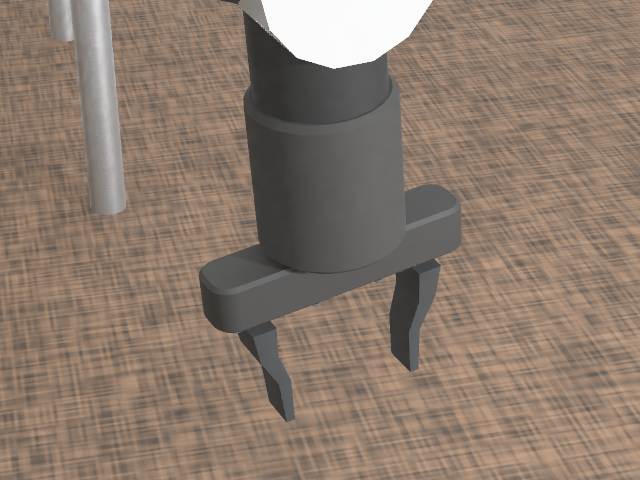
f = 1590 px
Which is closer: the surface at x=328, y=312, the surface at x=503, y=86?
the surface at x=328, y=312

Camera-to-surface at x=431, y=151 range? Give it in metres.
1.320 m

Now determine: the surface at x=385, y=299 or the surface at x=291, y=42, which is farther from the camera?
the surface at x=385, y=299

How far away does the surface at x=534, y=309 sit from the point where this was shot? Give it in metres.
1.094 m

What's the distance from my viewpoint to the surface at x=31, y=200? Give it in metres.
1.255 m

